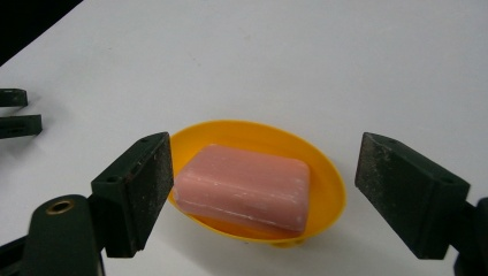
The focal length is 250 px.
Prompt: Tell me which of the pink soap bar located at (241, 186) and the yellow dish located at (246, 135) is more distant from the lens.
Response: the yellow dish

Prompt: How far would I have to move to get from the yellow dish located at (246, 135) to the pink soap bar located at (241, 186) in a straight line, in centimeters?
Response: roughly 5.6 cm

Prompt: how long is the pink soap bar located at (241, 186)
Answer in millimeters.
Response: roughly 72 mm

